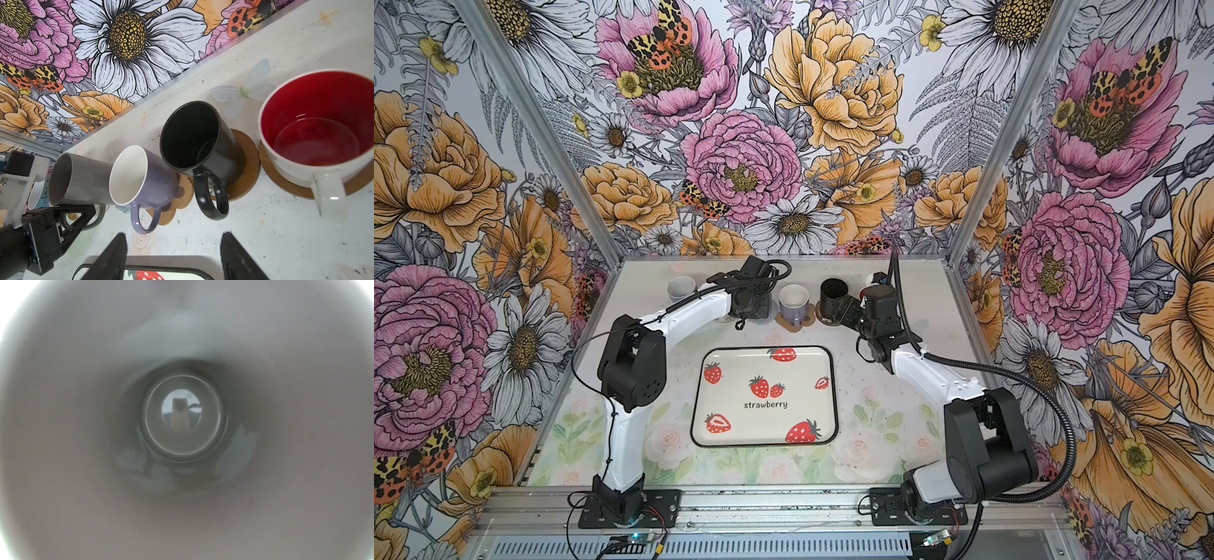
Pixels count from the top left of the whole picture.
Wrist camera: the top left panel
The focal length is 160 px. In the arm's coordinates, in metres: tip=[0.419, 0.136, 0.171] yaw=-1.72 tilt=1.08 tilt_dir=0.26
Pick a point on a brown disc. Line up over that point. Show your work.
Brown disc: at (249, 165)
Where the gripper would land: (246, 238)
Offset right in the image ≈ 0.024 m
Offset up in the image ≈ 0.084 m
Image right, in the arm's axes = (cos(yaw), sin(yaw)) = (cos(-1.72), sin(-1.72)) = (-0.149, -0.989)
Image up, in the arm's axes = (-sin(yaw), cos(yaw)) = (0.989, -0.149)
Move = offset right × image right + offset up × image up = 0.024 × (-0.149, -0.989) + 0.084 × (0.989, -0.149) = (0.080, -0.036) m
Goal = tip + move = (0.419, 0.136) + (0.080, -0.036) = (0.499, 0.100) m
Length of the move = √(0.080² + (-0.036)²) = 0.088 m
Lined up before moving (within 0.02 m)? 0.088 ≥ 0.02, so no
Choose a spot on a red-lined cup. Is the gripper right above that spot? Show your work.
Red-lined cup: at (323, 125)
Where the gripper would land: (246, 238)
Offset right in the image ≈ 0.112 m
Offset up in the image ≈ 0.105 m
Image right, in the arm's axes = (cos(yaw), sin(yaw)) = (cos(-1.72), sin(-1.72)) = (-0.149, -0.989)
Image up, in the arm's axes = (-sin(yaw), cos(yaw)) = (0.989, -0.149)
Move = offset right × image right + offset up × image up = 0.112 × (-0.149, -0.989) + 0.105 × (0.989, -0.149) = (0.087, -0.126) m
Goal = tip + move = (0.419, 0.136) + (0.087, -0.126) = (0.506, 0.010) m
Length of the move = √(0.087² + (-0.126)²) = 0.153 m
Lined up (within 0.02 m)? 0.153 ≥ 0.02, so no
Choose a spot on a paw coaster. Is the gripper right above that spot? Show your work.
Paw coaster: at (185, 193)
Where the gripper would land: (246, 238)
Offset right in the image ≈ -0.087 m
Offset up in the image ≈ 0.065 m
Image right, in the arm's axes = (cos(yaw), sin(yaw)) = (cos(-1.72), sin(-1.72)) = (-0.149, -0.989)
Image up, in the arm's axes = (-sin(yaw), cos(yaw)) = (0.989, -0.149)
Move = offset right × image right + offset up × image up = -0.087 × (-0.149, -0.989) + 0.065 × (0.989, -0.149) = (0.077, 0.076) m
Goal = tip + move = (0.419, 0.136) + (0.077, 0.076) = (0.496, 0.212) m
Length of the move = √(0.077² + 0.076²) = 0.108 m
Lined up (within 0.02 m)? 0.108 ≥ 0.02, so no
